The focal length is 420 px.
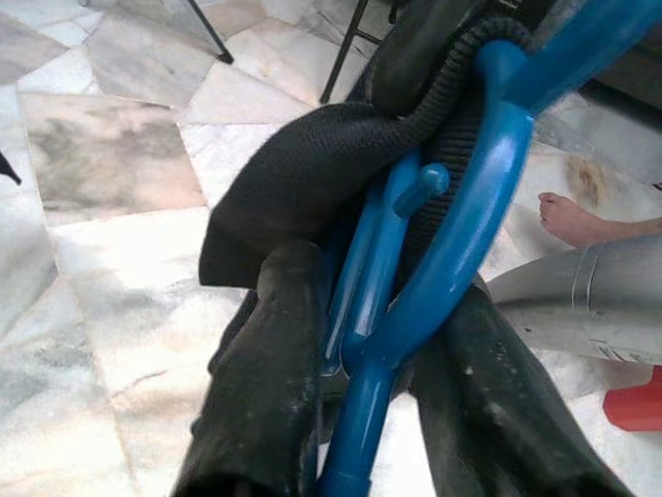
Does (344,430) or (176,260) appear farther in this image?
(176,260)

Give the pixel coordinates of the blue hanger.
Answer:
(445,237)

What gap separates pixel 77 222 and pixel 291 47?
0.692m

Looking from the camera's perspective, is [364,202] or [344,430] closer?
[344,430]

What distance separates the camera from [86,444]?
2.185 feet

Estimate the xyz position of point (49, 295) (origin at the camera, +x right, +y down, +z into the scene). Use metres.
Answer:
(-0.525, 0.078, 0.754)

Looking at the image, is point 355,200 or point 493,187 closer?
point 493,187

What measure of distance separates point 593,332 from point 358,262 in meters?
0.304

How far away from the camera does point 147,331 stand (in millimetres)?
754

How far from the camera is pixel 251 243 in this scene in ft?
0.419

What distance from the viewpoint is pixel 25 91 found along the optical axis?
0.924 meters

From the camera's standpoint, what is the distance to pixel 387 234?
3.38 inches

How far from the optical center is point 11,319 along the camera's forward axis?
728 millimetres

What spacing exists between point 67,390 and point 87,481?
0.488 ft

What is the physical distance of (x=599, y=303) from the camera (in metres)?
0.306

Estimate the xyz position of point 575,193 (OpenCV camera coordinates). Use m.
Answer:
(0.630, -0.156, 1.084)

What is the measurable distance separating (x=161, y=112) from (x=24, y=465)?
2.396ft

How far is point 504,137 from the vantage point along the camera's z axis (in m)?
0.064
